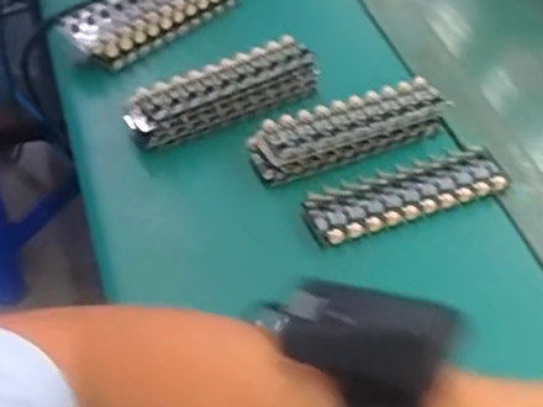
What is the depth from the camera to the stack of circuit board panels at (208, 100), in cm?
59.9
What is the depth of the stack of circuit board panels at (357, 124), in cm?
58.0
